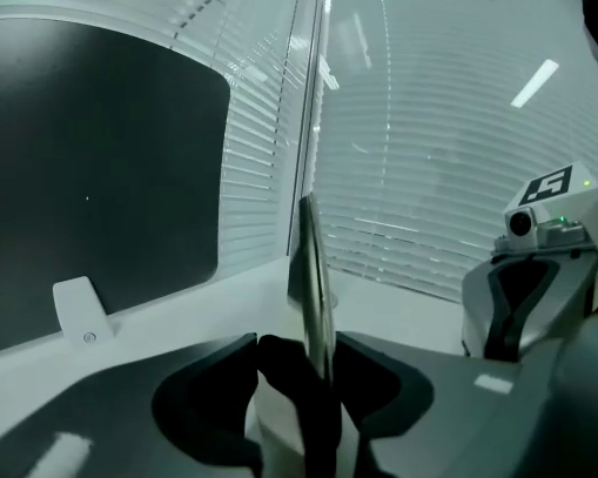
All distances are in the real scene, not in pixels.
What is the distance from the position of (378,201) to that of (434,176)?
0.367ft

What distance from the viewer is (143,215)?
0.131 metres

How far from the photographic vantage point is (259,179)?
1.054ft

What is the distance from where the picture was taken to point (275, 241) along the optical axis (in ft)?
1.273

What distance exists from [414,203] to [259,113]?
12.84 inches

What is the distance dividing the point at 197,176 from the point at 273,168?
195 millimetres

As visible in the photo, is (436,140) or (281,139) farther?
(281,139)

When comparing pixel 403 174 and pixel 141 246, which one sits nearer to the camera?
pixel 141 246

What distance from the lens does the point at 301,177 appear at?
375mm

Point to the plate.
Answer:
[313, 269]

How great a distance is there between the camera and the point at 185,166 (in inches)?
6.13

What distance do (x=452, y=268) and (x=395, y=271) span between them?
0.364 feet

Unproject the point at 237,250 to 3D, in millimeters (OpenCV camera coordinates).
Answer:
(-109, 20, 305)

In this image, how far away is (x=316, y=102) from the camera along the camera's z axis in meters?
0.345

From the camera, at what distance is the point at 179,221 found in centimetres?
16.5

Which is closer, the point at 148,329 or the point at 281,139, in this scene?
the point at 148,329

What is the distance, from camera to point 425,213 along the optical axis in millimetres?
282

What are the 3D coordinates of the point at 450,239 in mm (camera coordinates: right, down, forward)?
(273, -4, 263)
